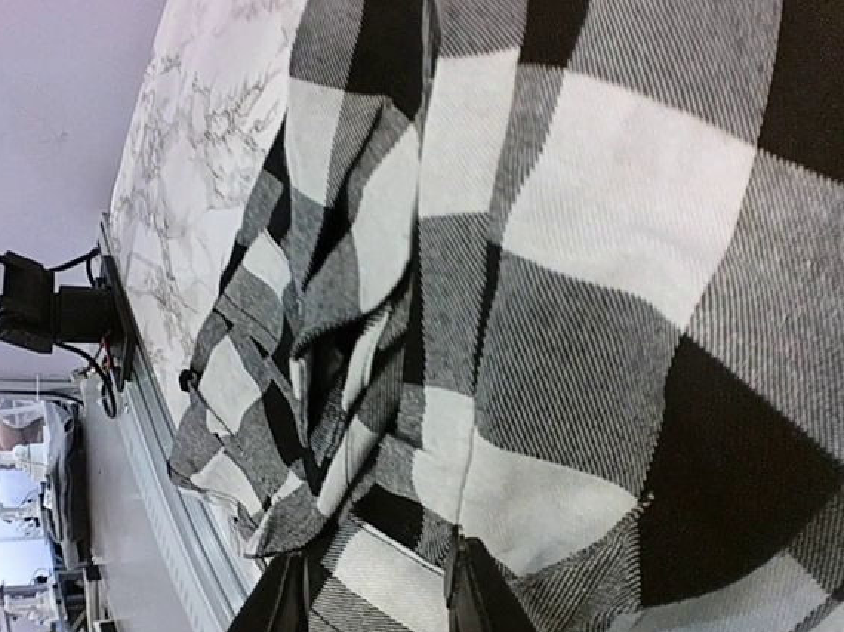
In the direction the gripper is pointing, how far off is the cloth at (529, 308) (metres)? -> Approximately 0.022 metres.
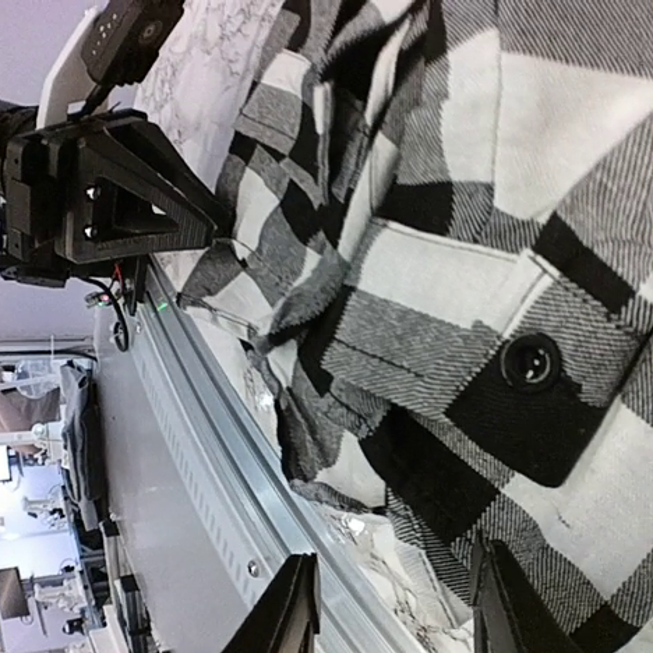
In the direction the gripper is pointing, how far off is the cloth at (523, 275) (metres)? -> Approximately 0.028 metres.
